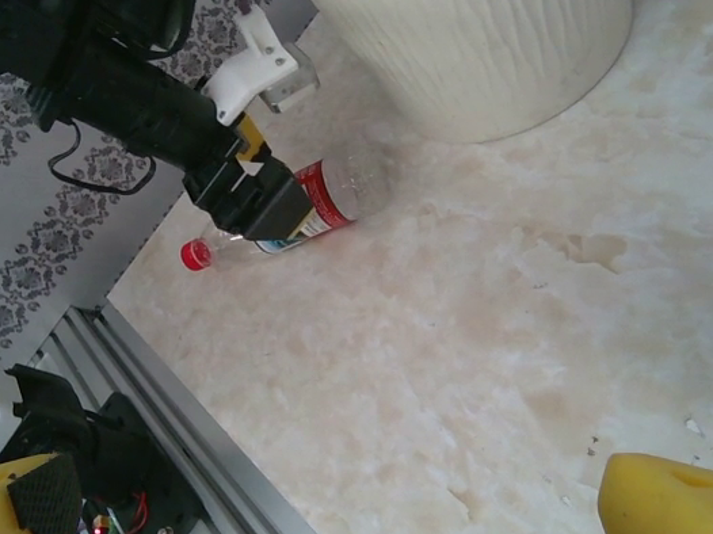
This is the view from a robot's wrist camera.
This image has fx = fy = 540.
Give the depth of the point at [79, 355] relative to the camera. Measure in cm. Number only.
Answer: 65.4
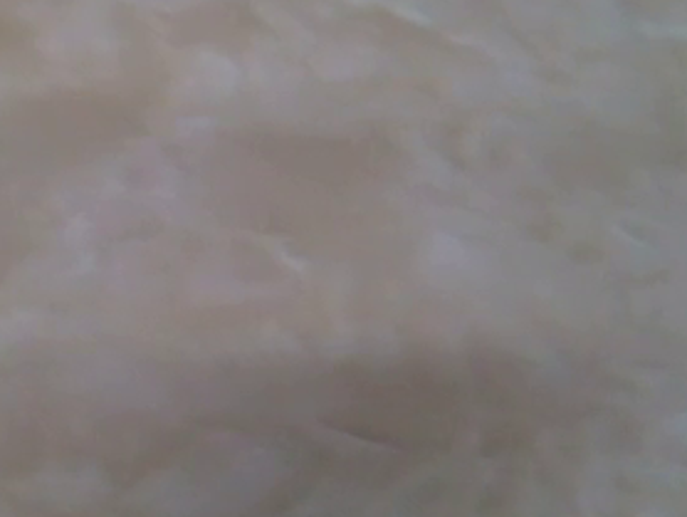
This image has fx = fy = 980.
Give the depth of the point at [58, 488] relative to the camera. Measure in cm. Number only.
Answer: 24.3
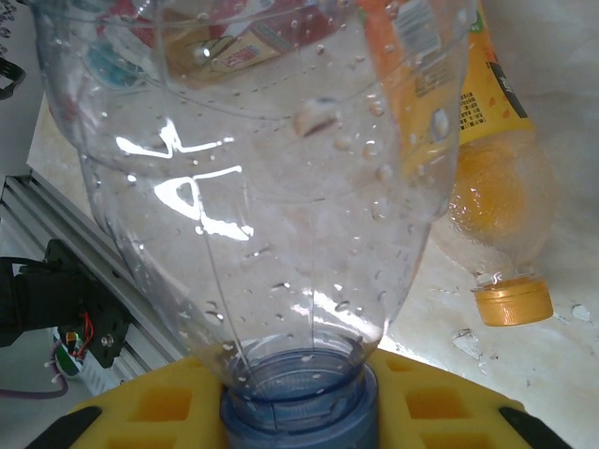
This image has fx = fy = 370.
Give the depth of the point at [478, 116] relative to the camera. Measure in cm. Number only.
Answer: 15.6
